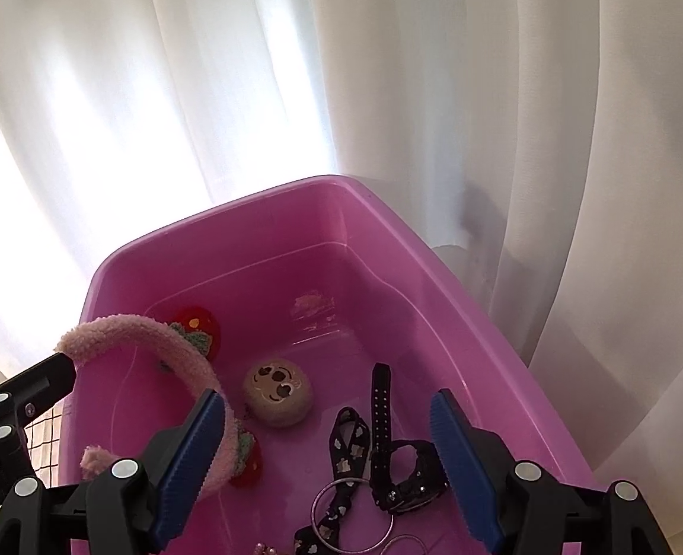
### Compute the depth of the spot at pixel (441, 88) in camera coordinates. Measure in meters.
0.282 meters

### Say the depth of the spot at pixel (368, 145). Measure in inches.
11.8 inches

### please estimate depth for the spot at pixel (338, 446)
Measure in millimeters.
317 millimeters

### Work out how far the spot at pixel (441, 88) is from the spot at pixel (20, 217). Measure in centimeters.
45.4 centimeters

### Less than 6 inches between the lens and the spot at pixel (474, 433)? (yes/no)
yes

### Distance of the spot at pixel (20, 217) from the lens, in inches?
11.4 inches

